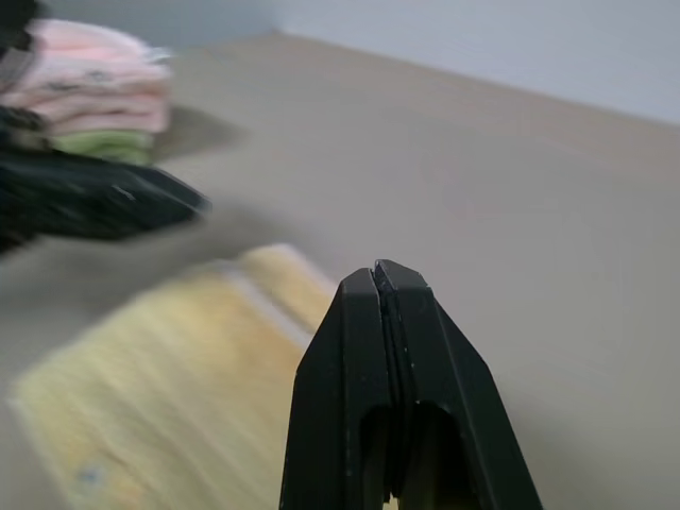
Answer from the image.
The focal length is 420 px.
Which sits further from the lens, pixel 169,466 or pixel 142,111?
pixel 142,111

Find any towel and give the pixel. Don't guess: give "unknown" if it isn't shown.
181,361

